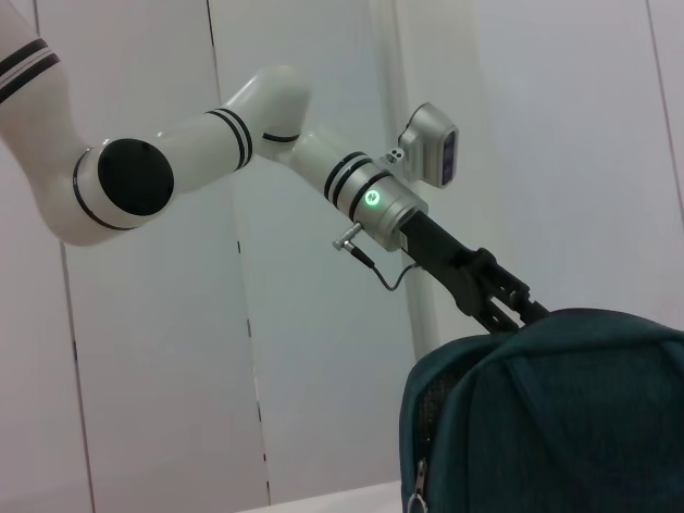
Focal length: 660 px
[request] What's the as-the-crow-flies distance from the surface at x=653, y=271 to the surface at x=191, y=236? No need to be exact. Don't use digits.
[reply] three feet
[request] What's the as-the-crow-flies distance from the surface at x=476, y=97 to the surface at x=19, y=302? No need to be exact. Don't use digits.
[reply] three feet
[request] which of the surface at x=191, y=236 and the surface at x=653, y=271 does the camera see from farther away
[reply] the surface at x=191, y=236
[request] What's the range from the camera to the surface at x=321, y=434? No need to be exact. Don't use digits.
[reply] five feet
[request] camera to the surface at x=19, y=302 distance pls
No need to be exact. Don't use digits.
[reply] five feet
[request] Are the camera and the surface at x=476, y=97 separated by more than 6.8 feet? (yes/no)
[reply] no
[request] Is the gap between the camera and the surface at x=377, y=288 smaller than 10 feet? (yes/no)
[reply] yes
